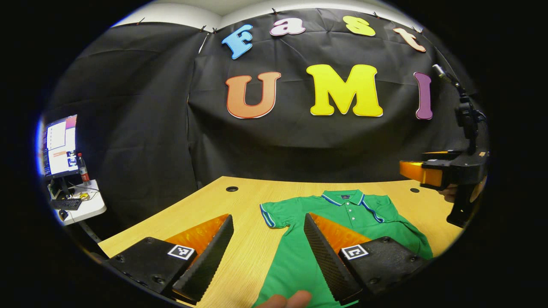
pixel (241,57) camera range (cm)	59.4
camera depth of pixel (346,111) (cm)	51.0
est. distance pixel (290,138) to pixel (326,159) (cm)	20.1
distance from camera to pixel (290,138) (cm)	62.3
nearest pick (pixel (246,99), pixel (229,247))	pixel (229,247)
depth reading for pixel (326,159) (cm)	60.0
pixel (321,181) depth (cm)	63.8
